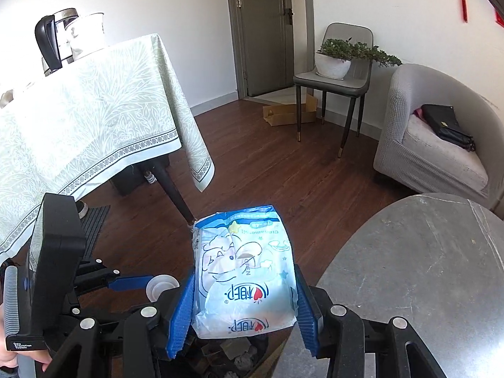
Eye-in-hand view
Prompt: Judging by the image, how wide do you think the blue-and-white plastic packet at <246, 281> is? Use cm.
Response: 5.1

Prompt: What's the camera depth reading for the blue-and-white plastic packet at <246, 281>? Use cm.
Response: 10.4

